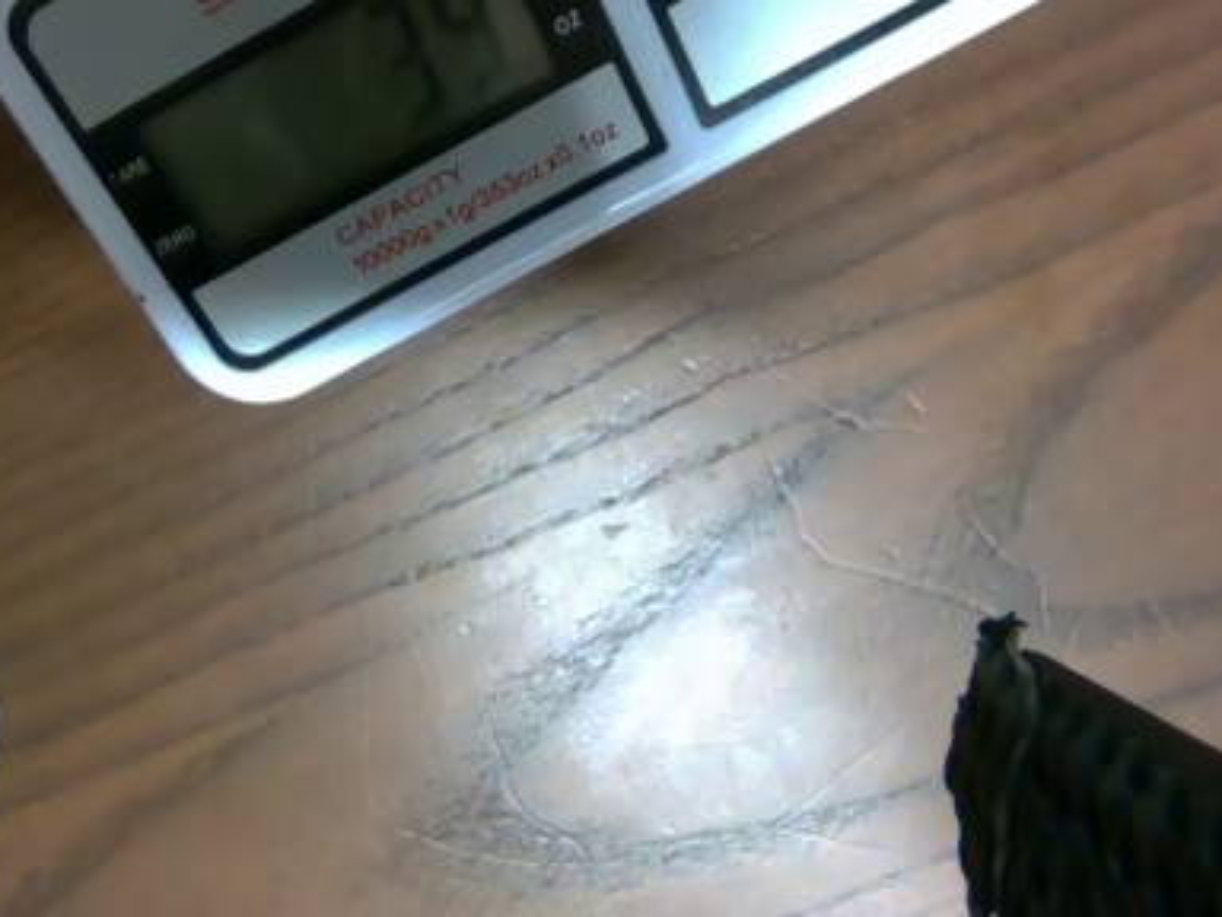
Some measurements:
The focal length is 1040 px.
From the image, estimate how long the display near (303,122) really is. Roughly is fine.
Around 2 inches
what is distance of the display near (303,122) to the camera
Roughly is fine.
Around 5 inches
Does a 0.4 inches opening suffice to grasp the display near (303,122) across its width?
Nope
